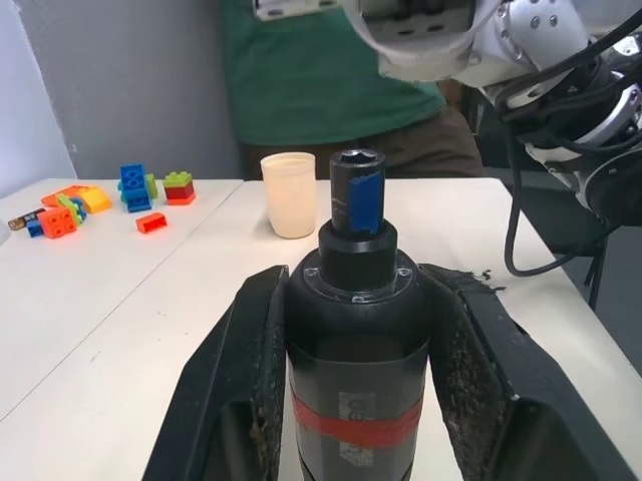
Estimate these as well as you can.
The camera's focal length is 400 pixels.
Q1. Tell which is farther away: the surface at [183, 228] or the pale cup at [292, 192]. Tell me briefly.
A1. The surface at [183, 228], I'd say.

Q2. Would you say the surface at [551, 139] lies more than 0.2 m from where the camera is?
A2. Yes

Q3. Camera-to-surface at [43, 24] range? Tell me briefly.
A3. Maybe 0.692 m.

